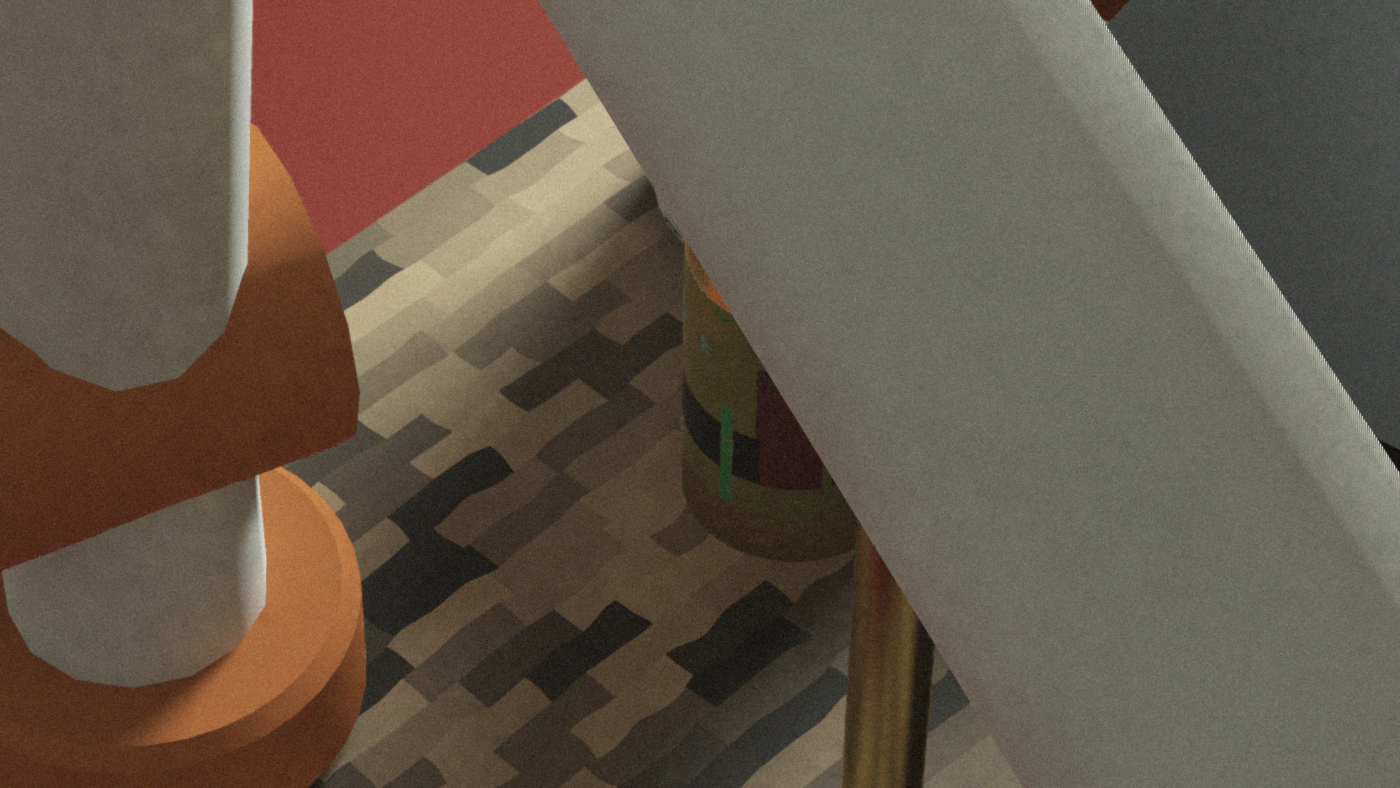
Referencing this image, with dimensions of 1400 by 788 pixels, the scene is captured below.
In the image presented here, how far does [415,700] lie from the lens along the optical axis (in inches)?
37.06

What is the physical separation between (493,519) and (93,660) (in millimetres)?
120

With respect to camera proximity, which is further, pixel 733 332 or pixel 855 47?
pixel 733 332

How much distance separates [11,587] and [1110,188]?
18.26 inches

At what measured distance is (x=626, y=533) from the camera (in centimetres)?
97.6

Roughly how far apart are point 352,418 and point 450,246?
185mm

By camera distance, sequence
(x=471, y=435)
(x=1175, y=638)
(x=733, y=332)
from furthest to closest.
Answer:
(x=471, y=435) > (x=733, y=332) > (x=1175, y=638)

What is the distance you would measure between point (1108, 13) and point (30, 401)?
0.281 metres

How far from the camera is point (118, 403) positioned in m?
0.826

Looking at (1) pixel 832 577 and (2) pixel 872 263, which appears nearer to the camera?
(2) pixel 872 263

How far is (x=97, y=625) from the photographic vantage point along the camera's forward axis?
2.901 ft

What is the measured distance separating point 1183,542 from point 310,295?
0.396 meters

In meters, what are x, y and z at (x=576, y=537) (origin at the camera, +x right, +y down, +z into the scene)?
(-0.028, 0.033, 0.975)

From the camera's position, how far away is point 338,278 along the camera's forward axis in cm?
103.1

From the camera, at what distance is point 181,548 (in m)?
0.871

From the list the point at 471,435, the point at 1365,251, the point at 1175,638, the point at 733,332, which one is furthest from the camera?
the point at 471,435

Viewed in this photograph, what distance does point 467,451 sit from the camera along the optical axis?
993 mm

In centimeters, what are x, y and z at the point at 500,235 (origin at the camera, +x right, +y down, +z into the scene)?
(-4.9, -3.9, 104.2)

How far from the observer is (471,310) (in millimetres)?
1024

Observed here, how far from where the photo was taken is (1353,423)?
1.586ft

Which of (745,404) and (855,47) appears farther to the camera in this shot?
(745,404)

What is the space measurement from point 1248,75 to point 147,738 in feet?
0.939

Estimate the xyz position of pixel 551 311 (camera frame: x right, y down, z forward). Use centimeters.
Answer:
(-3.6, -2.0, 102.4)
